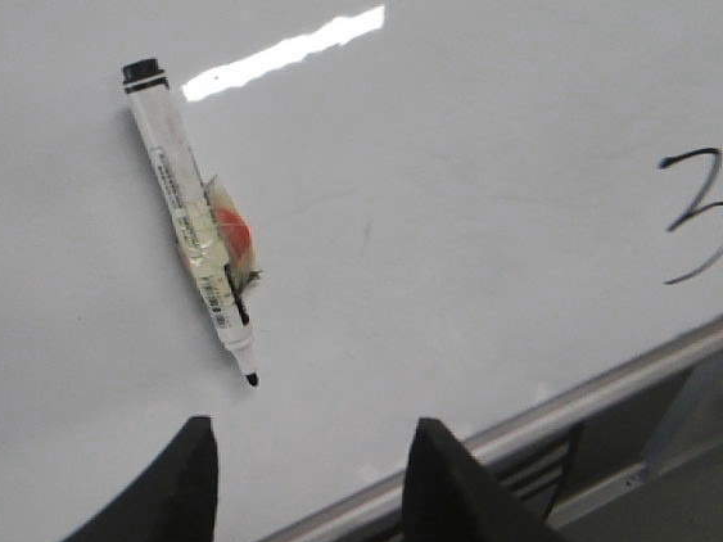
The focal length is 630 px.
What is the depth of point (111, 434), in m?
0.283
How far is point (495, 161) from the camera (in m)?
0.294
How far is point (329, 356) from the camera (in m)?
0.299
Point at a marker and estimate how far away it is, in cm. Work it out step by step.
Location: (156, 114)
Edge pixels: (137, 61), (250, 384)
Apparent size = sqrt((250 - 137)^2 + (384 - 61)^2) = 342 px
Actual size ≈ 13.5 cm
Depth = focal length * actual size / apparent size = 630 * 13.5 / 342 = 24.9 cm
